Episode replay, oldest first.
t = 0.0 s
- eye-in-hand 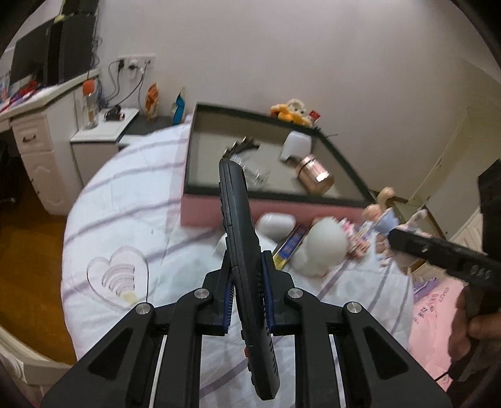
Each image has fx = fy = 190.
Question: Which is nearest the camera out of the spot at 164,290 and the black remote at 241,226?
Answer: The black remote at 241,226.

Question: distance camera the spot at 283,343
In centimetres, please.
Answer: About 14.1 cm.

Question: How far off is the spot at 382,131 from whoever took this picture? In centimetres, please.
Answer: About 132.0 cm.

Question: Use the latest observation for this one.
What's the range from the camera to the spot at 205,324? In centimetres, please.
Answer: About 6.5 cm.

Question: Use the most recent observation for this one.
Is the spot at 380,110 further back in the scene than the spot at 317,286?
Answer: Yes.

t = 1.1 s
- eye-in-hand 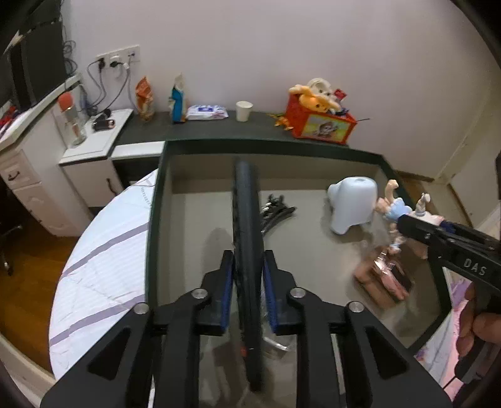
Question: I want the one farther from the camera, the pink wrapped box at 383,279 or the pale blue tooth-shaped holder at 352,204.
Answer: The pale blue tooth-shaped holder.

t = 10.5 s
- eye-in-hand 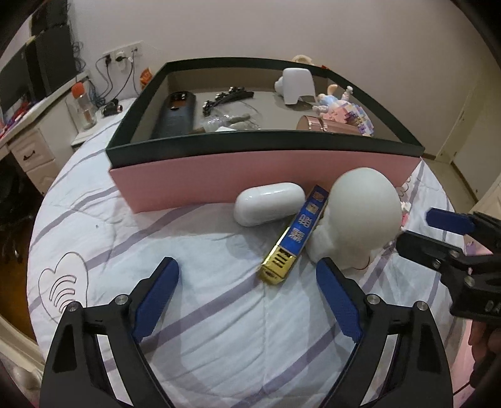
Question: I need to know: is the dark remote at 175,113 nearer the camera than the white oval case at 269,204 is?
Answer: No.

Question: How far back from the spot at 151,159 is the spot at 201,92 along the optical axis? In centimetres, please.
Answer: About 15.6 cm.

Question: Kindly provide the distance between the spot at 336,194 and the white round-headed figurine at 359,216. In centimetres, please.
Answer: About 1.9 cm.

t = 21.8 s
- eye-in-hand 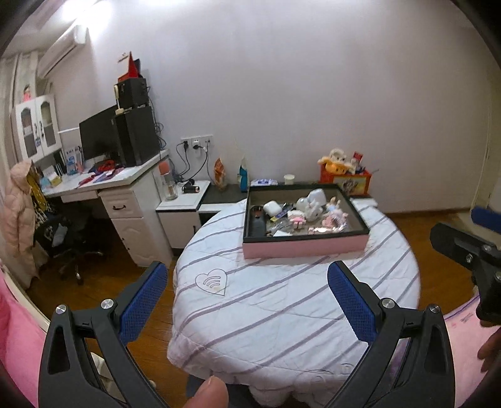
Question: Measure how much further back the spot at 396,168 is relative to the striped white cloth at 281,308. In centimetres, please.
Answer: About 96.7 cm.

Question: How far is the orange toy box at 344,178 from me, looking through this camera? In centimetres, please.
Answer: About 112.7 cm.

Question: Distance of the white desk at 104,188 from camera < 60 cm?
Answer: No.

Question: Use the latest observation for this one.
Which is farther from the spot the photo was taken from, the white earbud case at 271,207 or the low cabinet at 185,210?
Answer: The low cabinet.

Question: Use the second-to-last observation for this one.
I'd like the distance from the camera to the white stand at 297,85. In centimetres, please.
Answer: About 22.0 cm.

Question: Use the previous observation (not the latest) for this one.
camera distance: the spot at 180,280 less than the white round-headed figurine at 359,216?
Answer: No.

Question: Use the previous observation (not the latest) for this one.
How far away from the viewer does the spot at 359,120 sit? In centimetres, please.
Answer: About 16.7 cm.

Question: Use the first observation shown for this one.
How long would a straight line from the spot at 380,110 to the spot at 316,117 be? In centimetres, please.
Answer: About 66.9 cm.

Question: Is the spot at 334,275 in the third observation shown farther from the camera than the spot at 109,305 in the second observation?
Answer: No.

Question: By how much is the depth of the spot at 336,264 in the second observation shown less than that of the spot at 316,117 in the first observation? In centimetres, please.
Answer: 97.4 cm.

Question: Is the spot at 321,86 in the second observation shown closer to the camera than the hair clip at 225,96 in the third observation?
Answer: No.

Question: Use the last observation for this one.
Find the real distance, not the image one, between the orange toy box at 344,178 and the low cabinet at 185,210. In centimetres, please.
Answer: About 103.6 cm.

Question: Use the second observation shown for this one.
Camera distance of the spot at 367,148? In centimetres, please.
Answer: About 128.0 cm.

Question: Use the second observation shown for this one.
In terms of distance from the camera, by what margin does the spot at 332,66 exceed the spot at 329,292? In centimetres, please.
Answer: About 60.2 cm.

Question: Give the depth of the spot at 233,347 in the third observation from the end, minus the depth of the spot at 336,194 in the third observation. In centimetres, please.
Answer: 2.6 cm.

